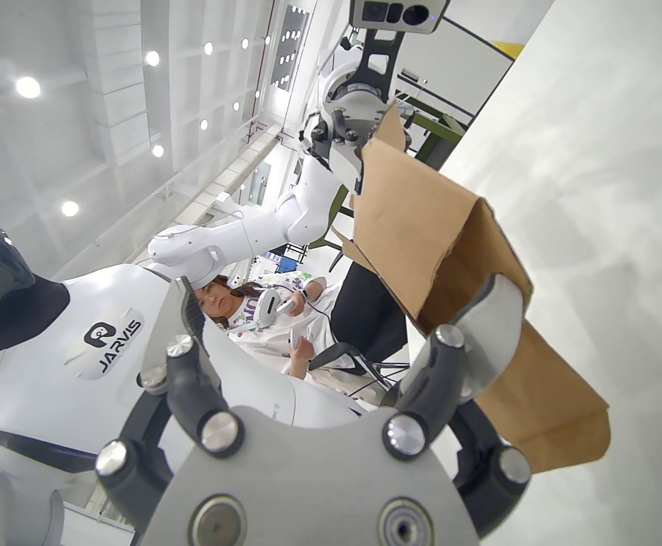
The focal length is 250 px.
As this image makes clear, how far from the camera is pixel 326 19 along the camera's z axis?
201.22 inches

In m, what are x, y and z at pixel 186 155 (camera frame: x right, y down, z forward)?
(-3.031, -2.243, 5.294)

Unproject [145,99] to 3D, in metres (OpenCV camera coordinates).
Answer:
(-3.189, -2.823, 4.151)

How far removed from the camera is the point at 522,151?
0.338m

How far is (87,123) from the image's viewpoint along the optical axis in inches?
140.54

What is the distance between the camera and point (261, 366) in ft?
1.575

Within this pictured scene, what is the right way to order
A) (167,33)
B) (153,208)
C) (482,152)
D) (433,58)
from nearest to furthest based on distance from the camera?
(482,152) → (433,58) → (167,33) → (153,208)

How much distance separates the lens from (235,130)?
20.783ft

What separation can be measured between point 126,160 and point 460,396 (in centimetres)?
572.1

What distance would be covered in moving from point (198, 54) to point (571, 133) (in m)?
6.157

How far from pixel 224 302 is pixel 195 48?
5.609 metres

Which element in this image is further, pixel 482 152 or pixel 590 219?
pixel 482 152

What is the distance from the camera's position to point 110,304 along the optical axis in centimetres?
33.2

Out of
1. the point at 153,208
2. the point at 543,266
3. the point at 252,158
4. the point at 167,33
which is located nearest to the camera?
the point at 543,266

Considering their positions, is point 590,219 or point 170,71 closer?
point 590,219

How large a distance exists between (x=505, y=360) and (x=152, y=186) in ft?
19.922

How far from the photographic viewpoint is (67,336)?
286 millimetres

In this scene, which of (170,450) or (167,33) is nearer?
(170,450)

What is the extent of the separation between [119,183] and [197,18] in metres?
3.257

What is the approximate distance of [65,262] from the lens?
12.456 feet

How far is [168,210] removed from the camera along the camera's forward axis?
206.95 inches

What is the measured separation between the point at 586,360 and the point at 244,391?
44.7 centimetres

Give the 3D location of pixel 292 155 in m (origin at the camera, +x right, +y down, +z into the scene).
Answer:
(-0.851, -2.675, 6.407)
